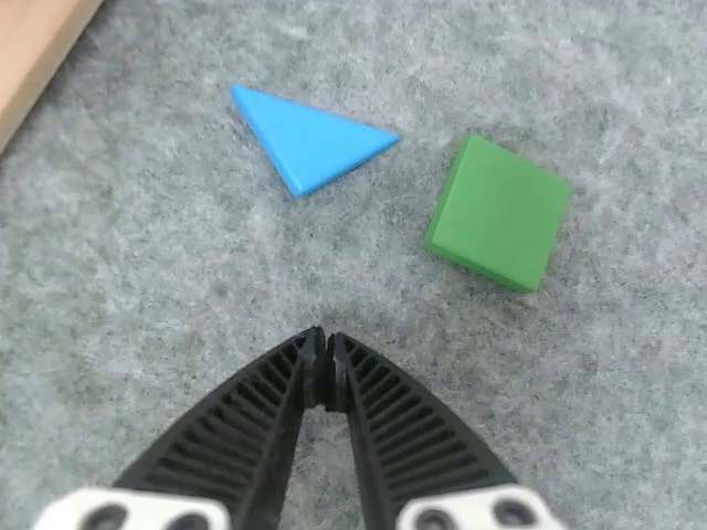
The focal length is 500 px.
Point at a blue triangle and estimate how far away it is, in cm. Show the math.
Position in the image: (313, 146)
Edges: (290, 189), (316, 109)
Apparent size = √((316 - 290)² + (189 - 109)²) = 84 px
Real size ≈ 2.4 cm
Distance = focal length × real size / apparent size = 500 × 2.4 / 84 = 14.3 cm
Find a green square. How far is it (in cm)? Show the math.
Position in the image: (494, 225)
Edges: (443, 190), (555, 238)
Apparent size = √((555 - 443)² + (238 - 190)²) = 122 px
Real size ≈ 3.6 cm
Distance = focal length × real size / apparent size = 500 × 3.6 / 122 = 14.8 cm
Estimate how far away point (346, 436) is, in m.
0.14
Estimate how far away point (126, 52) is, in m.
0.14
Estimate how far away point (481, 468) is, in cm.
8.4
